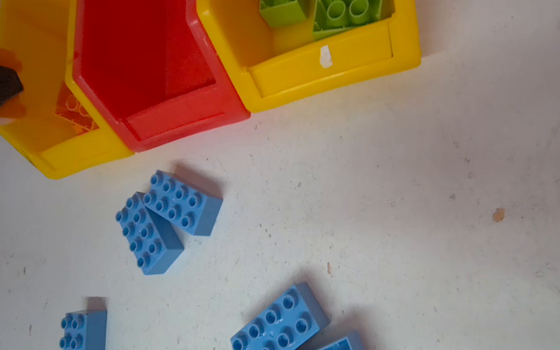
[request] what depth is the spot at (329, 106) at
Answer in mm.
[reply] 244 millimetres
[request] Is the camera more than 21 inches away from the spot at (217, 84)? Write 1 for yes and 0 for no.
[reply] 0
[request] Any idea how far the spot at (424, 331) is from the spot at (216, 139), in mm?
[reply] 219 millimetres
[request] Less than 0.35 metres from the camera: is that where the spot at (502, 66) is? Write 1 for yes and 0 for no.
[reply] 1
